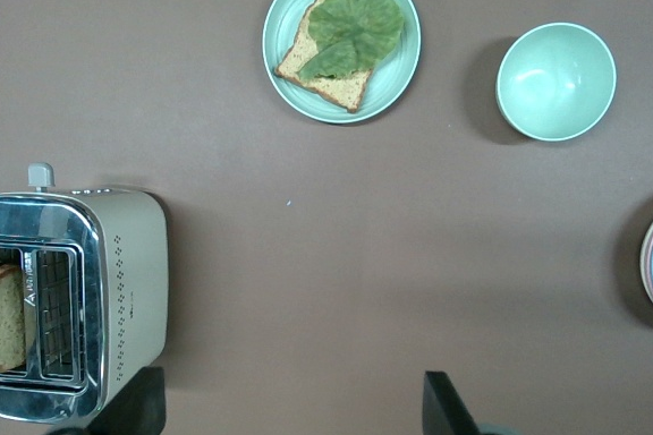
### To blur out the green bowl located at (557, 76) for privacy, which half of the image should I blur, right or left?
right

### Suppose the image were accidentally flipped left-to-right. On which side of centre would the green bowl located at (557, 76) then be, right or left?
left

